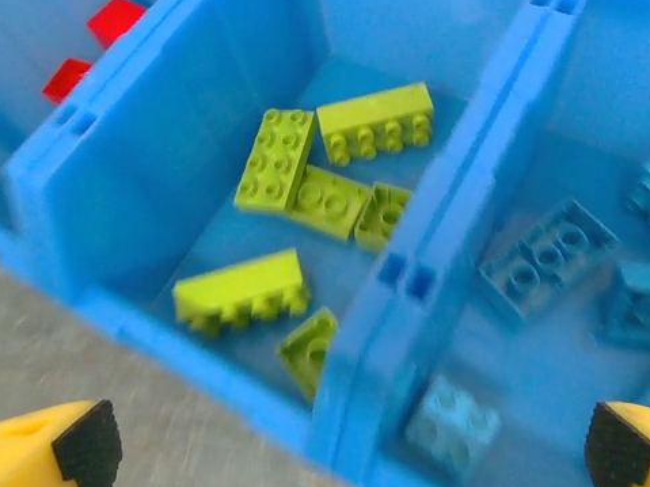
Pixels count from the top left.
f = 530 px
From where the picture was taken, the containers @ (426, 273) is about 174 mm away.
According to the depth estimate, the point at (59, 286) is 245 mm from the camera.
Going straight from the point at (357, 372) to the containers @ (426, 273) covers 39 mm.
